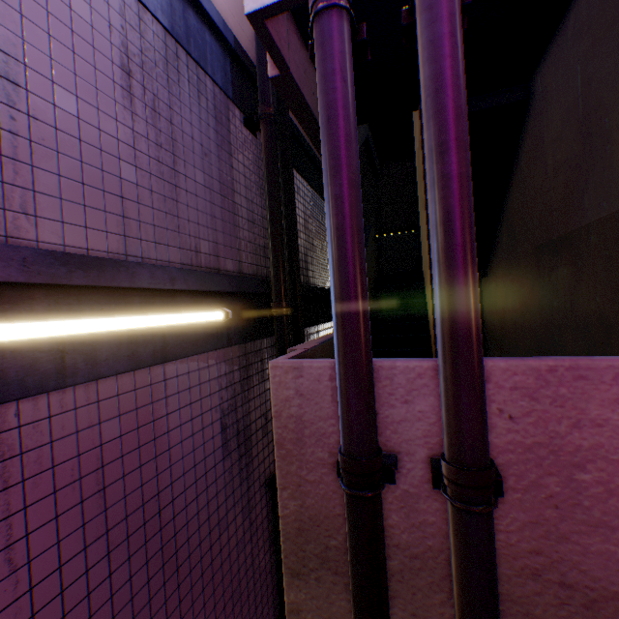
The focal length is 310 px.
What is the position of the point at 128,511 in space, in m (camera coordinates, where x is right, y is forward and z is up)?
(-1.24, 2.12, -1.38)

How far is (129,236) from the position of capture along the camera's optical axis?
2.26 m

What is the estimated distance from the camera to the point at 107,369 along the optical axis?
6.64ft

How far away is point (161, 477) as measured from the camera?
94.4 inches

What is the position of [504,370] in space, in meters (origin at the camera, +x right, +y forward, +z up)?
(1.12, 1.78, -0.35)

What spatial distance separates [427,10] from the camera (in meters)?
1.47

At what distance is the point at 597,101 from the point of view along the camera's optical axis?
2.71 meters

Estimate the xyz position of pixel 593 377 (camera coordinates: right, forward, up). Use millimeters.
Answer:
(1514, 1650, -364)

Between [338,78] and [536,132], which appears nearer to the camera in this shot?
[338,78]

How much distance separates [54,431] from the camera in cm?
173

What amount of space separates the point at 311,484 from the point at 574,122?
4.16 meters

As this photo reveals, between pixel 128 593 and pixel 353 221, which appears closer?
pixel 353 221

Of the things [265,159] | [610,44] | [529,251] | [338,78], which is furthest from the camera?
[529,251]

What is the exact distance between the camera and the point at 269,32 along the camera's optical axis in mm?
2404

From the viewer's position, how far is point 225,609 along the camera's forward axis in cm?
304

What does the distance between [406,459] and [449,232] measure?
4.65 ft

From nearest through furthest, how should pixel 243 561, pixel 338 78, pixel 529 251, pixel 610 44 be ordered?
1. pixel 338 78
2. pixel 610 44
3. pixel 243 561
4. pixel 529 251

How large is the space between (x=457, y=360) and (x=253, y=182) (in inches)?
142

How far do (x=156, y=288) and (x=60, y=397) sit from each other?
36.2 inches

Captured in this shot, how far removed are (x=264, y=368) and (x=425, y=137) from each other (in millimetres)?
3260

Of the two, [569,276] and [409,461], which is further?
[569,276]

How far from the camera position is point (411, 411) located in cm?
196

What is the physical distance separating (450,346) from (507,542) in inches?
51.6
